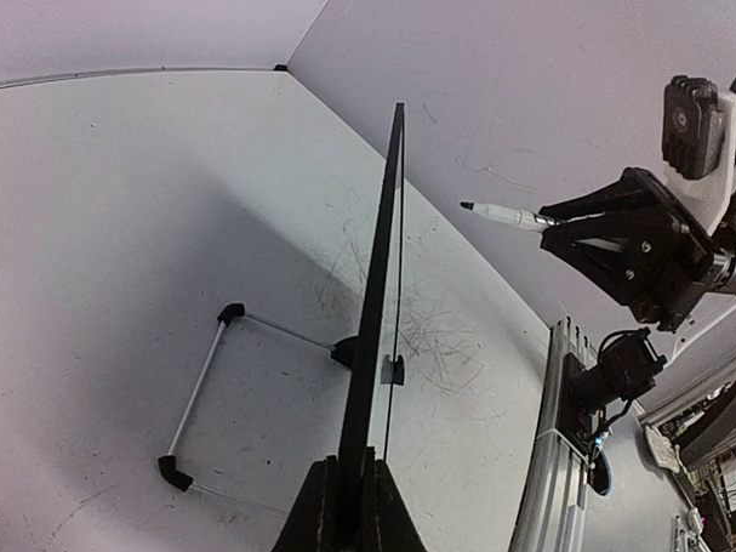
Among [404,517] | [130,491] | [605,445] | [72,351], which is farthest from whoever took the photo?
[605,445]

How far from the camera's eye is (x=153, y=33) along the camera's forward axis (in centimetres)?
46.0

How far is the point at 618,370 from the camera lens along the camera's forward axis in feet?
1.62

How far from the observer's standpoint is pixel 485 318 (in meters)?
0.58

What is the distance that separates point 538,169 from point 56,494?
753 millimetres

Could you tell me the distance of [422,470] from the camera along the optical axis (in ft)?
1.12

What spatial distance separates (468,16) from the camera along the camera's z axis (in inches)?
24.11

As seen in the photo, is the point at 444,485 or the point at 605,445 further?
the point at 605,445

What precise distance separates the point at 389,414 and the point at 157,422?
0.669 ft

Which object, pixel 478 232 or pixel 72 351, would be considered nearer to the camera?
pixel 72 351

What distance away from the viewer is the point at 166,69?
1.750 ft

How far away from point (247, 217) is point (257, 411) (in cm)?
21.1

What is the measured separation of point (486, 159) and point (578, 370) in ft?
1.30

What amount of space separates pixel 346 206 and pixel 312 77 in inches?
16.19

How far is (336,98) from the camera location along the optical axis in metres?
0.78

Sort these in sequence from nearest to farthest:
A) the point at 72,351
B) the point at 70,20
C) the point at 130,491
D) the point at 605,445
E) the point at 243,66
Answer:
the point at 130,491
the point at 72,351
the point at 70,20
the point at 605,445
the point at 243,66

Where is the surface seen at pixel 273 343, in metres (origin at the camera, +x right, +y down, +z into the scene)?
(-0.079, 0.057, 0.337)

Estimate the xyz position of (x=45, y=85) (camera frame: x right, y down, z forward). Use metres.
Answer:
(-0.368, -0.216, 0.335)

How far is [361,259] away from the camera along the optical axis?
1.601 ft

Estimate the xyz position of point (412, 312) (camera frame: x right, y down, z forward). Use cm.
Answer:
(5.3, 4.3, 48.5)

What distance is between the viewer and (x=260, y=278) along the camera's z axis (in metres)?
0.37

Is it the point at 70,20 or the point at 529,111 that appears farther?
the point at 529,111

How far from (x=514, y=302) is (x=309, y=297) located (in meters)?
0.42
